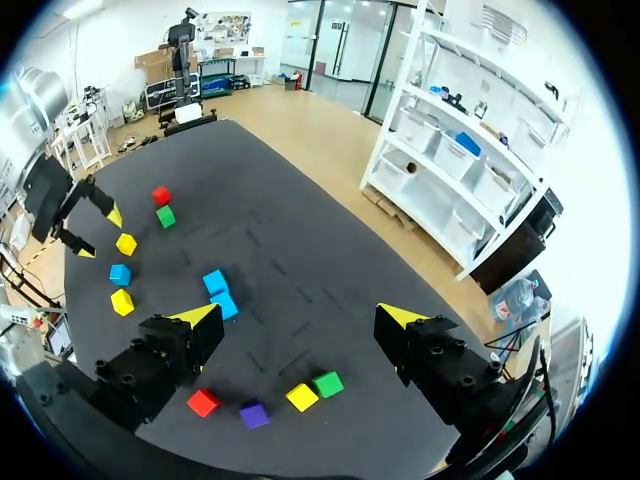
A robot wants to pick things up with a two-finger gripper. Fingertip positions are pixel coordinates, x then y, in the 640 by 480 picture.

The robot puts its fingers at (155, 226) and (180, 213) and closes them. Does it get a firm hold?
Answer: Yes

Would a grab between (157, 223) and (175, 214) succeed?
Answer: Yes

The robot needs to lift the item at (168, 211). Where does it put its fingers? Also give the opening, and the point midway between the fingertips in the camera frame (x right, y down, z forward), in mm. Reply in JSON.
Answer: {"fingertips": [[156, 223], [178, 215]], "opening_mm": 54, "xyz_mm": [-292, -29, 374]}

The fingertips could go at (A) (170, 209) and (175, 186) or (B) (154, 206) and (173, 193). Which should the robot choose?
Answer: B

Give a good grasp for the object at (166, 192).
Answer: [[151, 204], [173, 193]]

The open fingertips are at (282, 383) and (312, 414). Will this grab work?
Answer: Yes

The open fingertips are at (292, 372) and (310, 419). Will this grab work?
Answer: Yes

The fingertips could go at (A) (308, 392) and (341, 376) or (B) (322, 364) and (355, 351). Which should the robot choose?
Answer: A

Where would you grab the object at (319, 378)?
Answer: [[307, 392], [341, 375]]

